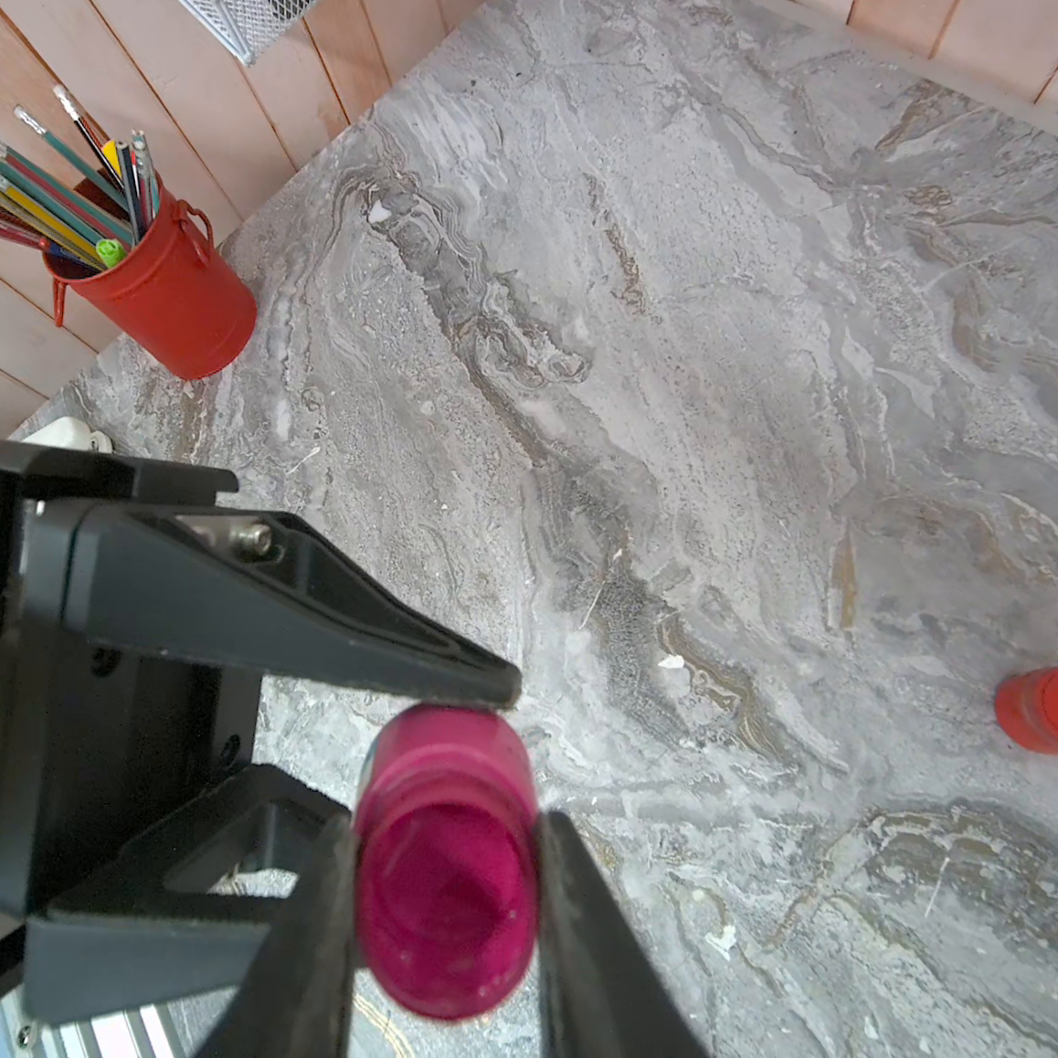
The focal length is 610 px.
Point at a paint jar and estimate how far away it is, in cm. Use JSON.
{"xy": [444, 872], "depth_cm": 8.5}
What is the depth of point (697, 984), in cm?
28.3
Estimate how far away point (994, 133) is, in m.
0.379
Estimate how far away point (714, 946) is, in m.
0.286
